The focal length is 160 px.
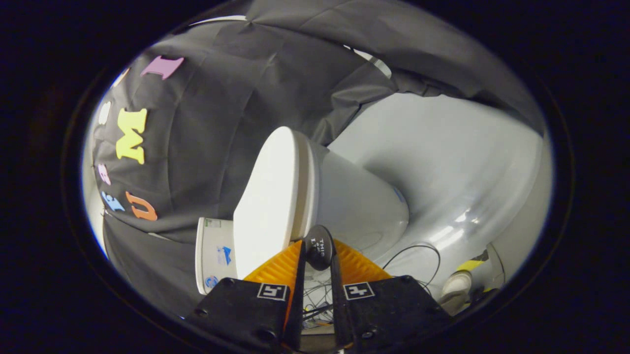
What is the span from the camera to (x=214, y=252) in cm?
37.9

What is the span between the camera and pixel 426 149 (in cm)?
41.1

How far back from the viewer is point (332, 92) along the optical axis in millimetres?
711

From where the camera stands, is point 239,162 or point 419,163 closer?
point 419,163

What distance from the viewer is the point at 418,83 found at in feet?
1.303

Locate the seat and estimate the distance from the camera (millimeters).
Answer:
[310,187], 177 millimeters

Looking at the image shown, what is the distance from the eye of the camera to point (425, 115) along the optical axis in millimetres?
427

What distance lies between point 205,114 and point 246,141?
30.6 cm

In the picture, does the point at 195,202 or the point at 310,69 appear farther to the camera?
the point at 195,202

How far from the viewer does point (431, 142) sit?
0.398 meters

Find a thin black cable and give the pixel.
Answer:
(419, 246)

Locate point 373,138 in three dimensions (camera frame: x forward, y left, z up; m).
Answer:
(0.617, -0.225, 0.195)

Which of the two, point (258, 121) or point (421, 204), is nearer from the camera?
point (421, 204)

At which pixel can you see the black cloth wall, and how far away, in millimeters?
(206, 123), 609 millimeters

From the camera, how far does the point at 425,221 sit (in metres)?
0.353

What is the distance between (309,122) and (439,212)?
0.799m

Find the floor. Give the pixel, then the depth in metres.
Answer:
(443,162), 0.356 metres

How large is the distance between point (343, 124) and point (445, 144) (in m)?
0.579

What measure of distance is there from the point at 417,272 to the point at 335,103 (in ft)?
2.947

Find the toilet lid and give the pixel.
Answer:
[268, 201]

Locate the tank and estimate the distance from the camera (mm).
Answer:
(214, 256), 365 mm

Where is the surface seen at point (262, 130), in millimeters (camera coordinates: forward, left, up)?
(789, 311, 307)

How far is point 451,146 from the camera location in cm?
33.8
